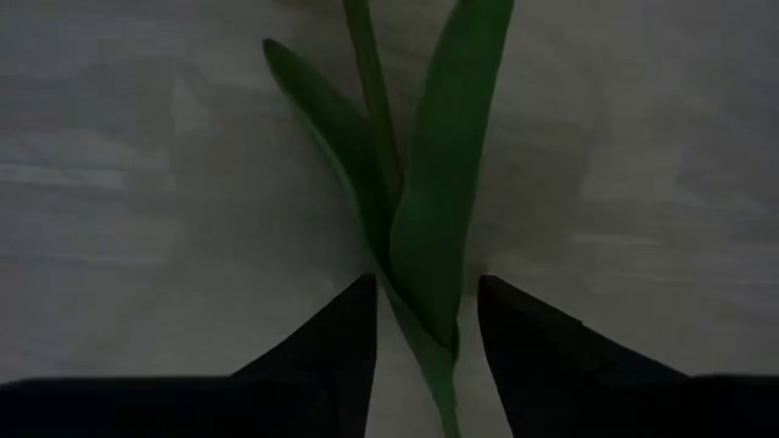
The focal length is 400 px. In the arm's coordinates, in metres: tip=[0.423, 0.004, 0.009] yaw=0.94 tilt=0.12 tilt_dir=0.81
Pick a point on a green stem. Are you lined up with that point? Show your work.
Green stem: at (427, 243)
Going straight down, the gripper lands at: (427, 287)
Error right in the image ≈ 0.000 m
Error up in the image ≈ 0.014 m
Image right, in the arm's axes = (cos(yaw), sin(yaw)) = (cos(0.94), sin(0.94)) = (0.590, 0.808)
Image up, in the arm's axes = (-sin(yaw), cos(yaw)) = (-0.808, 0.590)
Move = error right × image right + error up × image up = 0.000 × (0.590, 0.808) + 0.014 × (-0.808, 0.590) = (-0.011, 0.008) m
New position = tip + move = (0.423, 0.004) + (-0.011, 0.008) = (0.412, 0.012) m
Length of the move = √((-0.011)² + 0.008²) = 0.014 m
Lined up (within 0.02 m)? 0.014 < 0.02, so yes
